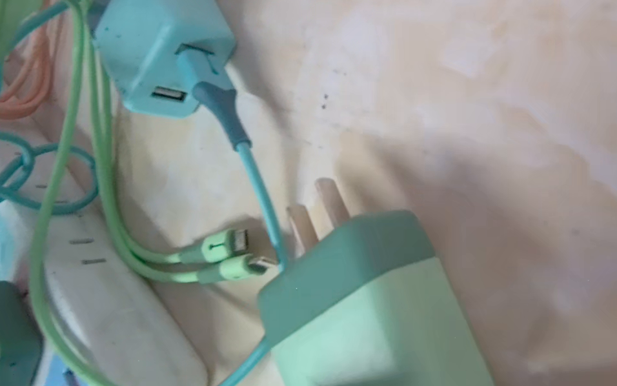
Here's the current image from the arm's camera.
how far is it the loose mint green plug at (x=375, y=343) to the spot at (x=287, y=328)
about 2.4cm
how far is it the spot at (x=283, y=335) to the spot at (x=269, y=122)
about 7.2cm
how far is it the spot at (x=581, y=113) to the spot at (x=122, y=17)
about 14.7cm
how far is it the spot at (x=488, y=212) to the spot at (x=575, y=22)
about 4.4cm
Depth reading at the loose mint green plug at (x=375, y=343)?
about 8.3cm
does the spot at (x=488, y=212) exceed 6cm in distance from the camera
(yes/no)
yes
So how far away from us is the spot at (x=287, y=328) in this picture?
about 10.0cm
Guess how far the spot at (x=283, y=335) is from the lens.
about 10.0cm
